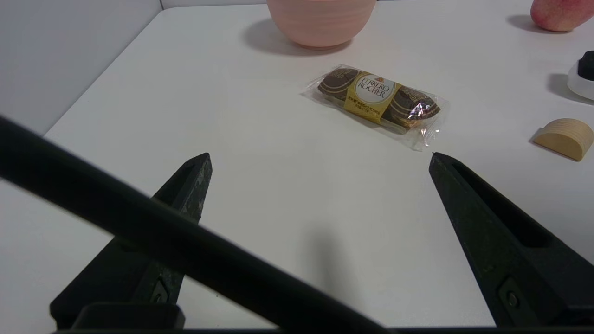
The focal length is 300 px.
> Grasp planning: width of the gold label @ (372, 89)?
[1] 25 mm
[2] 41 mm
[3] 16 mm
2
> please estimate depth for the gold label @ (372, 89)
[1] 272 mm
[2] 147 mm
1
